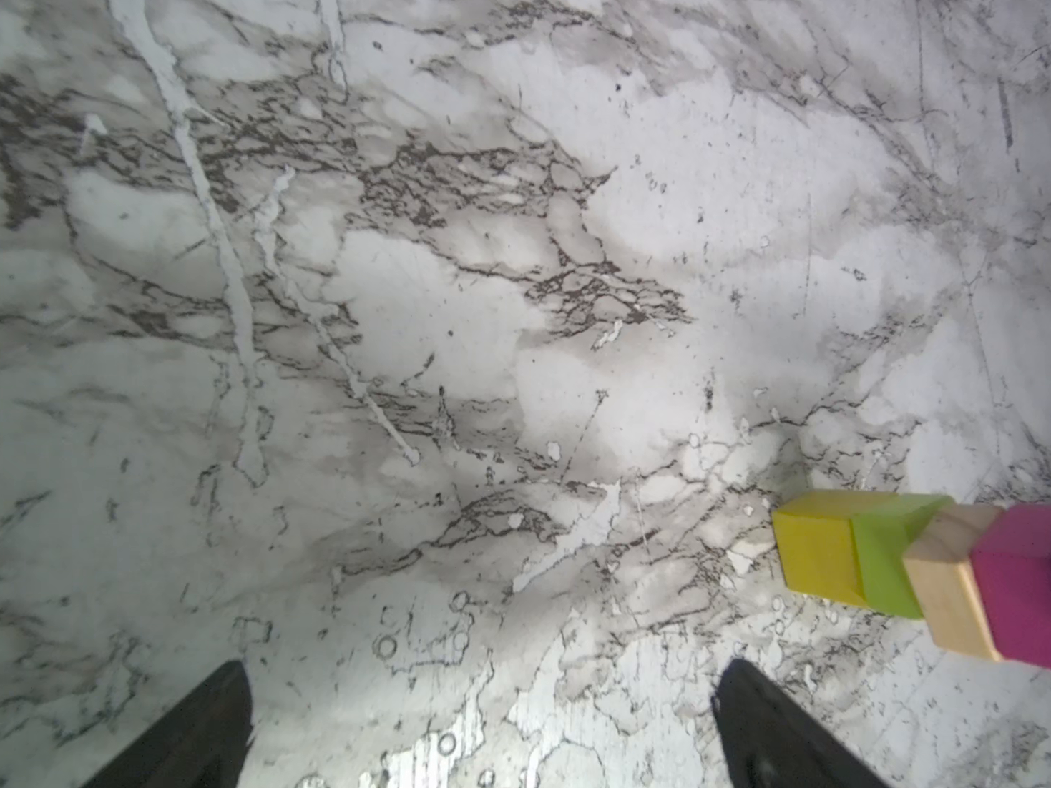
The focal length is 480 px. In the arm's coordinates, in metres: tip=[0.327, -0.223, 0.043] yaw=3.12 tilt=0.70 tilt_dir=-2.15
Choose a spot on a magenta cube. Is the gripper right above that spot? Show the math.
Magenta cube: pixel (1016, 555)
Spot straight below the gripper: (417, 634)
Offset right in the image ≈ 0.137 m
Offset up in the image ≈ 0.021 m
Image right, in the arm's axes = (cos(yaw), sin(yaw)) = (cos(3.12), sin(3.12)) = (-1.000, 0.022)
Image up, in the arm's axes = (-sin(yaw), cos(yaw)) = (-0.022, -1.000)
Move = offset right × image right + offset up × image up = 0.137 × (-1.000, 0.022) + 0.021 × (-0.022, -1.000) = (-0.137, -0.018) m
Target = tip + move = (0.327, -0.223) + (-0.137, -0.018) = (0.190, -0.241) m
Length of the move = √((-0.137)² + (-0.018)²) = 0.138 m
Lined up (within 0.02 m)? 0.138 ≥ 0.02, so no
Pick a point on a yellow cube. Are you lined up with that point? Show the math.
Yellow cube: pixel (815, 543)
Spot straight below the gripper: (417, 634)
Offset right in the image ≈ 0.142 m
Offset up in the image ≈ 0.017 m
Image right, in the arm's axes = (cos(yaw), sin(yaw)) = (cos(3.12), sin(3.12)) = (-1.000, 0.022)
Image up, in the arm's axes = (-sin(yaw), cos(yaw)) = (-0.022, -1.000)
Move = offset right × image right + offset up × image up = 0.142 × (-1.000, 0.022) + 0.017 × (-0.022, -1.000) = (-0.142, -0.014) m
Target = tip + move = (0.327, -0.223) + (-0.142, -0.014) = (0.185, -0.237) m
Length of the move = √((-0.142)² + (-0.014)²) = 0.143 m
Lined up (within 0.02 m)? 0.143 ≥ 0.02, so no
